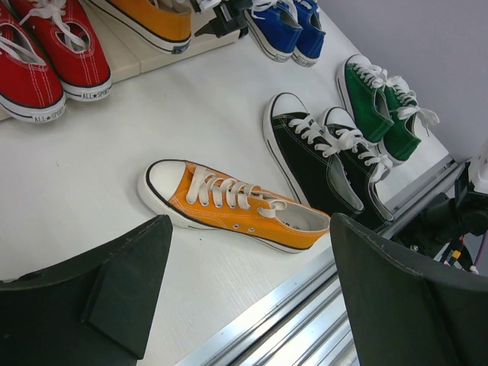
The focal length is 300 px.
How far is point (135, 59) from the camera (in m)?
0.456
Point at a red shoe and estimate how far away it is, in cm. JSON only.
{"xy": [58, 23], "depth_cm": 36.2}
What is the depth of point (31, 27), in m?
0.359
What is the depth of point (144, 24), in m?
0.456
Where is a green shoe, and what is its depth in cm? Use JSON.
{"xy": [361, 80], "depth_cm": 61.7}
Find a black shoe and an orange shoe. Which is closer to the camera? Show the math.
Black shoe: pixel (313, 169), depth ≈ 44.4 cm
Orange shoe: pixel (200, 197), depth ≈ 35.7 cm
Depths: 35.7 < 44.4
Closer: orange shoe
